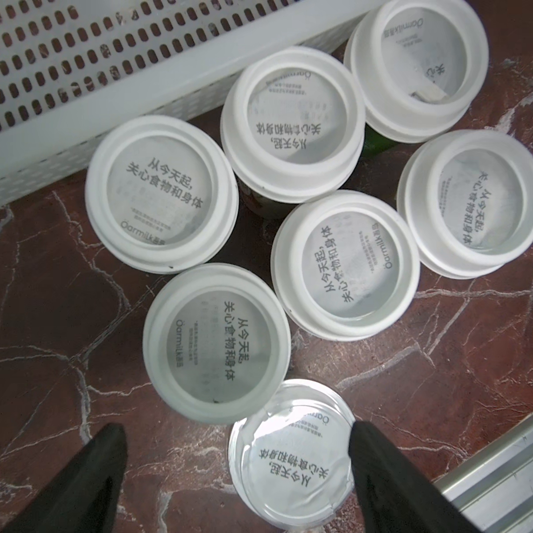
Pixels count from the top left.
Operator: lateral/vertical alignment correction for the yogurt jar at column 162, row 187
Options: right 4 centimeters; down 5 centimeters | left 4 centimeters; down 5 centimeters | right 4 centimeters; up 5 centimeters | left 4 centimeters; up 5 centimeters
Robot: left 4 centimeters; up 5 centimeters
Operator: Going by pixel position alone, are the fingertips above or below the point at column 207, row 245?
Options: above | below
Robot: below
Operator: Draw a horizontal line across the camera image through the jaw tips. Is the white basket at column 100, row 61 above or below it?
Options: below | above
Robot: above
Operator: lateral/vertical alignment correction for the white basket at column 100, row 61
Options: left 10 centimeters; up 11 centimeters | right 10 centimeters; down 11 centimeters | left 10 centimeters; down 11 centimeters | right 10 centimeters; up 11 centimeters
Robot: left 10 centimeters; up 11 centimeters
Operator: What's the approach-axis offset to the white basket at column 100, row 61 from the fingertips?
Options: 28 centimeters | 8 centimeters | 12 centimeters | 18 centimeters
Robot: 18 centimeters
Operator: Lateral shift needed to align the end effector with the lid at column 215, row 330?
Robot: left 1 centimeter
